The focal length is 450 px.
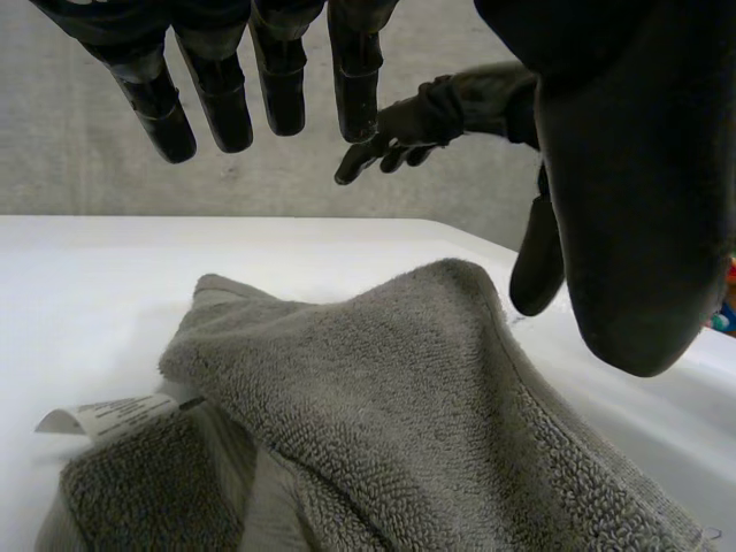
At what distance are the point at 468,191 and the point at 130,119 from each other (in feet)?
2.281

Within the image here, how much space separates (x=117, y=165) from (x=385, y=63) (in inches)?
19.02

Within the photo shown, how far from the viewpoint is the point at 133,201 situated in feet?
2.183

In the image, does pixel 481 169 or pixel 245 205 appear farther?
pixel 481 169

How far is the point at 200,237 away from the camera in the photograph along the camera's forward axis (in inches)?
25.28

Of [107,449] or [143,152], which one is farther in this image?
[143,152]

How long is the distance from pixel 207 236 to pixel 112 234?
122mm

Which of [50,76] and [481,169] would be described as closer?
[50,76]

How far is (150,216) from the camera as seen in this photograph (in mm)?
675

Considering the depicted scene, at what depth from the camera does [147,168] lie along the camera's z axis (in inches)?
26.02

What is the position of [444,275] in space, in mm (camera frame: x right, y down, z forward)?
(45, -3, 268)

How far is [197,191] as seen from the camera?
711 millimetres

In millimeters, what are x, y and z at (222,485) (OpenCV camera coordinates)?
(-64, 90, 196)

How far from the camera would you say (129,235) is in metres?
0.600

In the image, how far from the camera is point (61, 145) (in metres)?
0.595

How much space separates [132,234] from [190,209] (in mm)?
124

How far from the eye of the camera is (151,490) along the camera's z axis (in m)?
0.185
